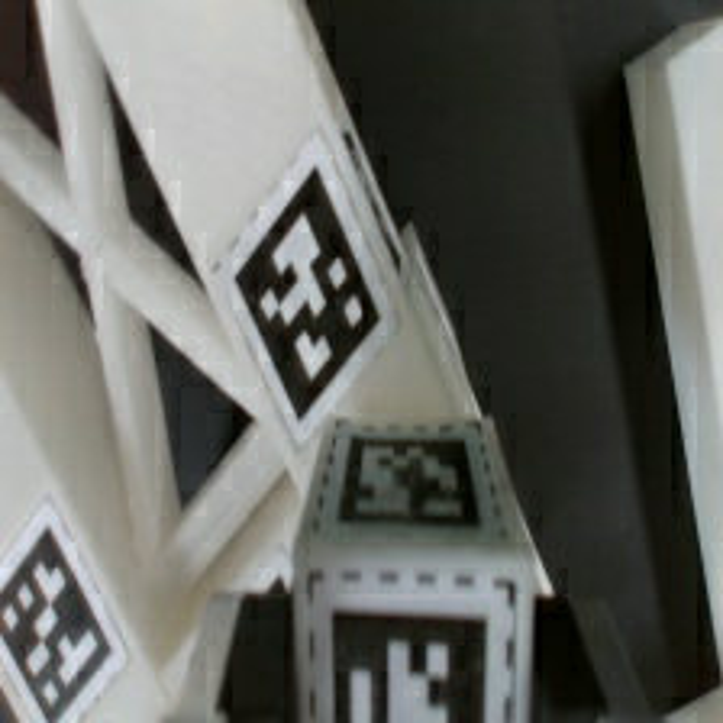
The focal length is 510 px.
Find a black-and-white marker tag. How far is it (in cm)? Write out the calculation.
Position in the image: (301, 282)
Edges: (242, 322), (370, 260)
Span in pixels = √((370 − 242)² + (322 − 260)²) = 142 px
Actual span ≈ 2.7 cm
Depth = focal length × actual span ÷ span in pixels = 510 × 2.7 ÷ 142 = 9.7 cm
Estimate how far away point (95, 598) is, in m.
0.111
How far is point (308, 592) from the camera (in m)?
0.067
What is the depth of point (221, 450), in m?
0.207
